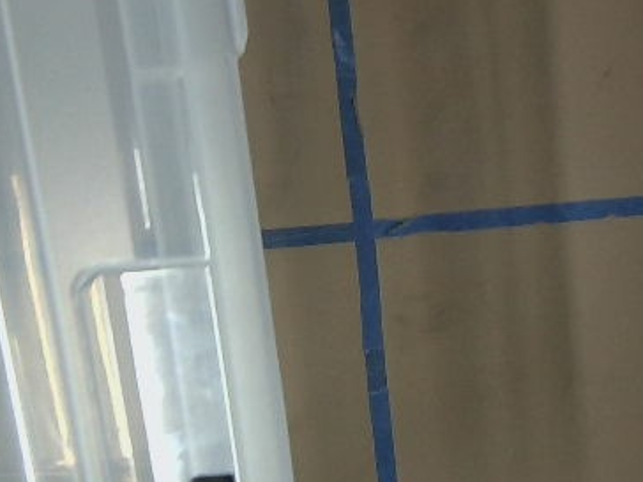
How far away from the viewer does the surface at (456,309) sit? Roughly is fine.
407 mm
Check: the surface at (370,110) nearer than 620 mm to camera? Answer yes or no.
Yes
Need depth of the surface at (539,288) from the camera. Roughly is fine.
401 mm
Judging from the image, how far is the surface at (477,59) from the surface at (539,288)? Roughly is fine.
118 mm
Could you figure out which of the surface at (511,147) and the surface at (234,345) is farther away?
The surface at (511,147)
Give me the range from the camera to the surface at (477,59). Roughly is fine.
379 mm
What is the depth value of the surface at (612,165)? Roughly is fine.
383 mm
